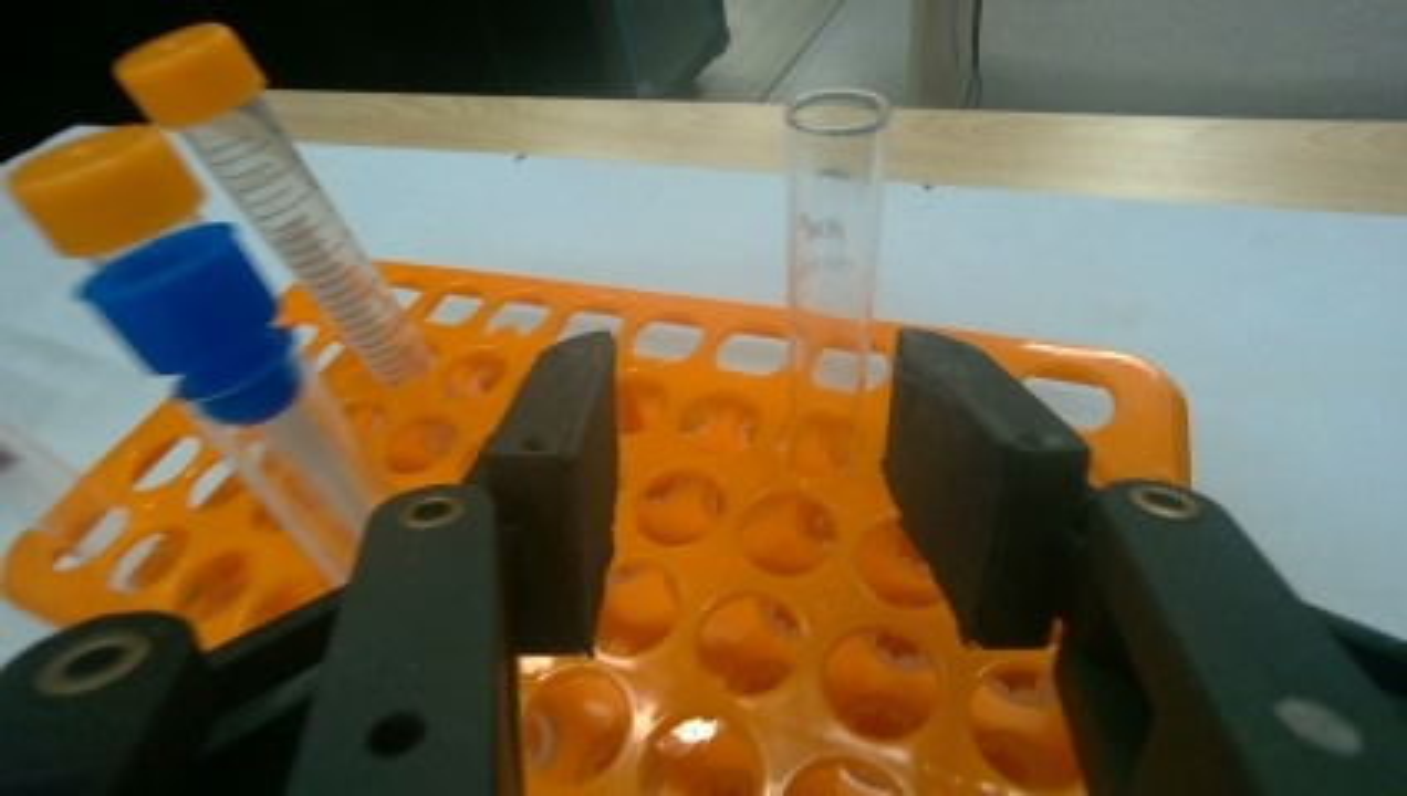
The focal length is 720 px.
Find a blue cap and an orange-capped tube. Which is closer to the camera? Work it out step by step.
Blue cap: at (184, 296), depth ~ 7.5 cm
Orange-capped tube: at (104, 190), depth ~ 9.9 cm
Comparison: 7.5 < 9.9
Answer: blue cap
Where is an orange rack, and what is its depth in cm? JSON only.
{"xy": [784, 678], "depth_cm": 11.9}
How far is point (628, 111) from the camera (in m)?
0.430
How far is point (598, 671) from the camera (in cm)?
12.3
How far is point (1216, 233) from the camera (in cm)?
24.1
